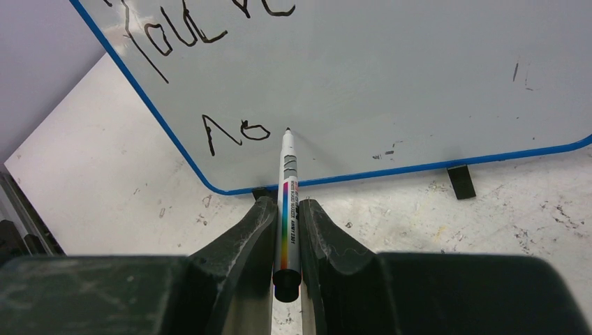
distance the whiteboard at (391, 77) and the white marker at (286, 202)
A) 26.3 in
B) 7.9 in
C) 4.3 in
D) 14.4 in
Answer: C
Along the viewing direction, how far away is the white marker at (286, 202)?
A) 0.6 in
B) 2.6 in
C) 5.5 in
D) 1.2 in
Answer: C
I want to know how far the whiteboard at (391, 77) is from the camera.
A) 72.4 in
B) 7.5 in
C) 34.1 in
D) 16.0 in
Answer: B
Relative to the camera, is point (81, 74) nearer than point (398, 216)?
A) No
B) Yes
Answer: A
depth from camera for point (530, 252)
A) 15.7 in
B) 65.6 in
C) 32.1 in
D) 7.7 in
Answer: D
